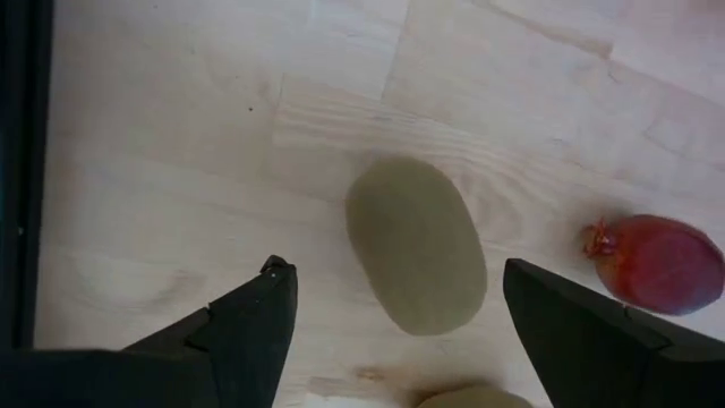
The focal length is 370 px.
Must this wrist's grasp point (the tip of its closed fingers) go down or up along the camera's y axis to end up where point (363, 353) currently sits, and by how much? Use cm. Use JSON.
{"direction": "down", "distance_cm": 5.5}

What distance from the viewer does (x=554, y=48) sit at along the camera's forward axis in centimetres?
14.8

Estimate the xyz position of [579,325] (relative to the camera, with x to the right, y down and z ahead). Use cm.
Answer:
(4.3, 2.4, 7.3)

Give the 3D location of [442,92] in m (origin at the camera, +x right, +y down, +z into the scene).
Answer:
(0.031, -0.047, 0.148)

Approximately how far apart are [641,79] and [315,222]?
0.15 meters

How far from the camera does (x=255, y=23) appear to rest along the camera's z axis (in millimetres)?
132

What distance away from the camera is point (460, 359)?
0.20 m

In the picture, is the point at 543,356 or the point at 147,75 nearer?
the point at 543,356

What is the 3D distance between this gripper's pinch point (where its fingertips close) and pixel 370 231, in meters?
0.05

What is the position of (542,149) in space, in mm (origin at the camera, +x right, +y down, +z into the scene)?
(78, -26, 162)

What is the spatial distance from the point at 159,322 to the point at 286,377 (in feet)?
0.22

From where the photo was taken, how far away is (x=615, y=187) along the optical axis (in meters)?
0.17

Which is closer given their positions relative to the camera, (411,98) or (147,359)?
(147,359)

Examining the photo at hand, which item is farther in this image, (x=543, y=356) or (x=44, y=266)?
(x=44, y=266)

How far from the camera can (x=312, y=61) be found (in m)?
0.14

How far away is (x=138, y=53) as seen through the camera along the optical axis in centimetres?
13.0

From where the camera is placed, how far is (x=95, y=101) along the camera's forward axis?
134mm

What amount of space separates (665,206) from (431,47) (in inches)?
5.67

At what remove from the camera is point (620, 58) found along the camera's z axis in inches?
6.01

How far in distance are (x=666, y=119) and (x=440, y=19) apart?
11.6 cm

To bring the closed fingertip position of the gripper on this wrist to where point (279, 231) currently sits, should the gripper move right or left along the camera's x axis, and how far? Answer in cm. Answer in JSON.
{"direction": "left", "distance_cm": 4.7}

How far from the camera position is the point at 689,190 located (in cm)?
17.9

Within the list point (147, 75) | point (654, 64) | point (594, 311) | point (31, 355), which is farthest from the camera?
point (654, 64)

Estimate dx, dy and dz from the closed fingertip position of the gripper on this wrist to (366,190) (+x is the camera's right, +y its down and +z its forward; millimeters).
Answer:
(-10, -26, 48)

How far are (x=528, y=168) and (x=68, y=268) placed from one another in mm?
203

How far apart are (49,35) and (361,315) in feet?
0.54

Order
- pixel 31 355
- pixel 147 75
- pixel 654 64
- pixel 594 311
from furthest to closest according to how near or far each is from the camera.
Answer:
pixel 654 64
pixel 147 75
pixel 594 311
pixel 31 355
